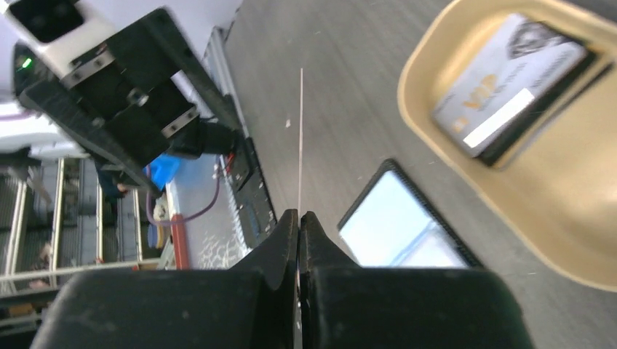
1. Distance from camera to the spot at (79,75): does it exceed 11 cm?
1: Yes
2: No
1: Yes
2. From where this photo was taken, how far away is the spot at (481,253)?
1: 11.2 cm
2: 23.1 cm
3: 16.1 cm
2: 23.1 cm
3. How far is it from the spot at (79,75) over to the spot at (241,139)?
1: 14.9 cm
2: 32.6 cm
2: 32.6 cm
